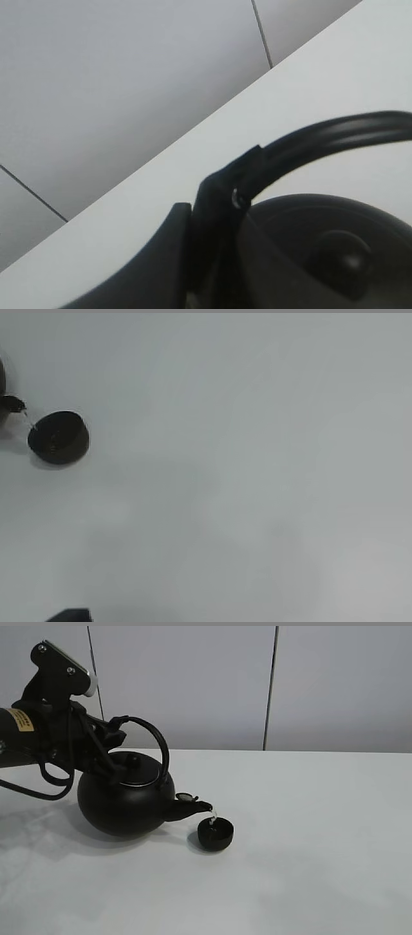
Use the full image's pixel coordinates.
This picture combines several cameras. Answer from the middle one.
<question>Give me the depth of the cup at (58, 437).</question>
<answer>Maybe 42.4 cm.</answer>
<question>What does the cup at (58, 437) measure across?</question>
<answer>4.6 cm wide.</answer>
